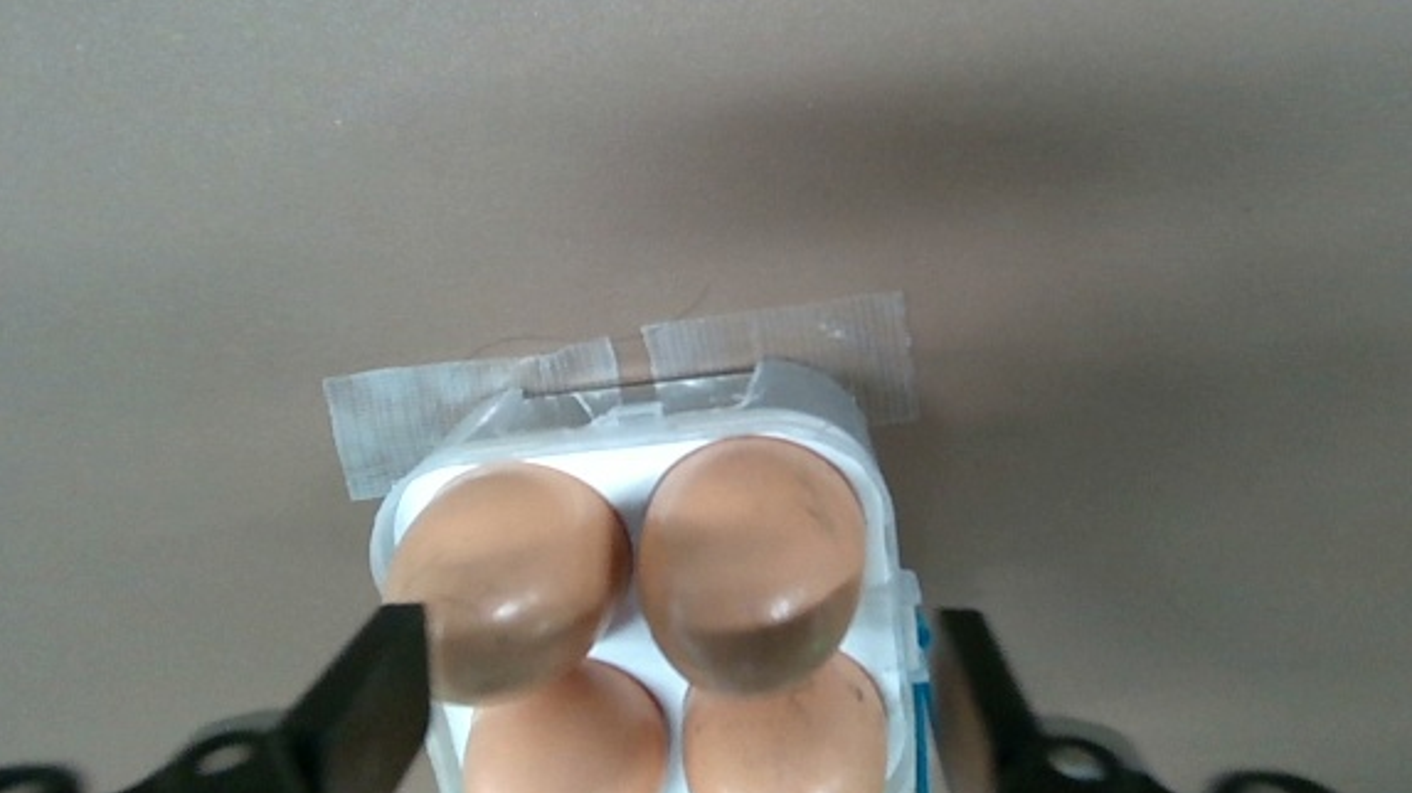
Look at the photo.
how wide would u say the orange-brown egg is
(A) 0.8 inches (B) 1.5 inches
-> B
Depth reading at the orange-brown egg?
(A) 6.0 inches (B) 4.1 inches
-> A
